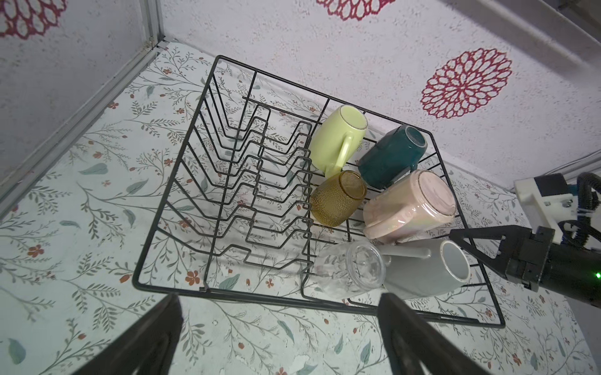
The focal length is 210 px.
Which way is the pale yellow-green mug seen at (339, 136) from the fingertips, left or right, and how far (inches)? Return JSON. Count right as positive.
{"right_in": 4.0}

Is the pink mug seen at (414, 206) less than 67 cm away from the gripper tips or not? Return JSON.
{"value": true}

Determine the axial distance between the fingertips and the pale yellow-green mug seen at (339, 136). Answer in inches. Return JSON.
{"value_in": 11.6}

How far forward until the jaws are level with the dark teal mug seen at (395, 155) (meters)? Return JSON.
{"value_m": 0.301}

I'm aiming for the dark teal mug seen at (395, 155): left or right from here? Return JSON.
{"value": "right"}

